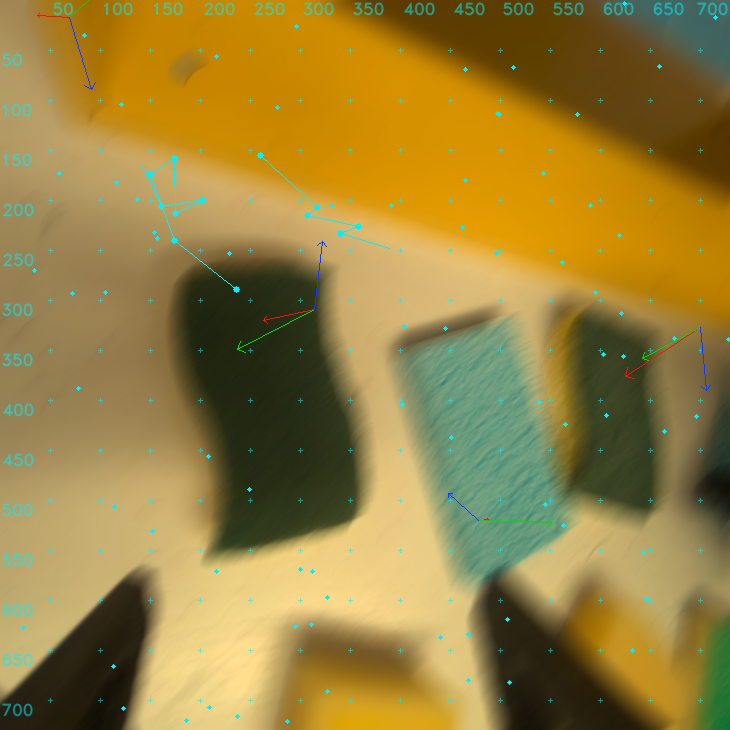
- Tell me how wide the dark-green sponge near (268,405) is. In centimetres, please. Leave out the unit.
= 6.5
